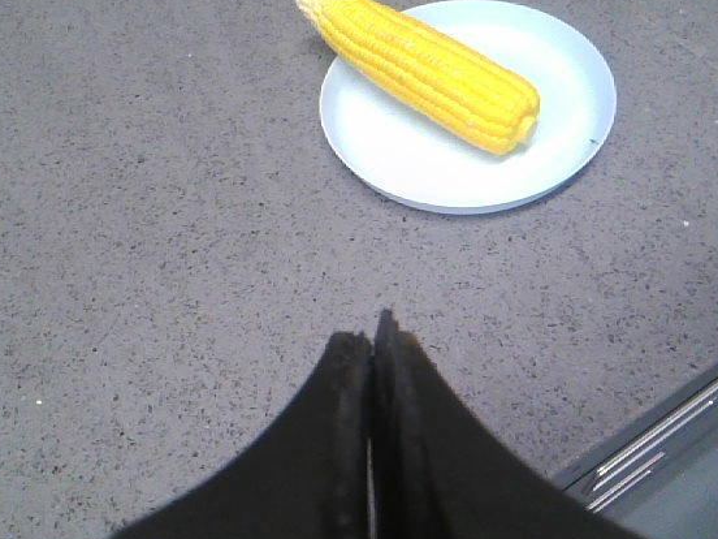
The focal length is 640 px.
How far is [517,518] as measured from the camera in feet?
0.213

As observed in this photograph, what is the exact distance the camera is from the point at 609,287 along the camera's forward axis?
335mm

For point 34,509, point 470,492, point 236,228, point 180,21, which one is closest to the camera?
point 470,492

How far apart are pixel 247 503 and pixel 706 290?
32.3cm

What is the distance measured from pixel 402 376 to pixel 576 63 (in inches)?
14.48

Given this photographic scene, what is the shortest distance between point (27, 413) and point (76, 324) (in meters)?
0.051

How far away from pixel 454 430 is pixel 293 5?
47.2cm

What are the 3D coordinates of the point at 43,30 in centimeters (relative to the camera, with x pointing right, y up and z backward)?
(-25.2, 19.1, -51.2)

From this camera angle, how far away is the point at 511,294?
1.110 ft

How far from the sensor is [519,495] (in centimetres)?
7.0

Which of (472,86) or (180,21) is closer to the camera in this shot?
(472,86)

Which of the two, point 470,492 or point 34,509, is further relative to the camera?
point 34,509

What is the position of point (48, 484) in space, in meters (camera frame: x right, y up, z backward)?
(-0.147, -0.102, -0.315)

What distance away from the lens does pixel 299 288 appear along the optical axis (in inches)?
14.03

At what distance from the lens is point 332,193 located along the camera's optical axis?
0.389 meters

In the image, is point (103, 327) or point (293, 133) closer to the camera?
point (103, 327)

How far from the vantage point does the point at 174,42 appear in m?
0.485

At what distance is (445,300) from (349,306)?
0.052 metres

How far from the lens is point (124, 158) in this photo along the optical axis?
42.5 cm

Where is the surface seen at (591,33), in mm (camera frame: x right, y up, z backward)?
(163, 166, -437)

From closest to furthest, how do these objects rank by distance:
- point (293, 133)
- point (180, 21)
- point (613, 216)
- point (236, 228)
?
point (613, 216), point (236, 228), point (293, 133), point (180, 21)

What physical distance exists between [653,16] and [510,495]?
18.22 inches

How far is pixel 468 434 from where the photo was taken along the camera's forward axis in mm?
84
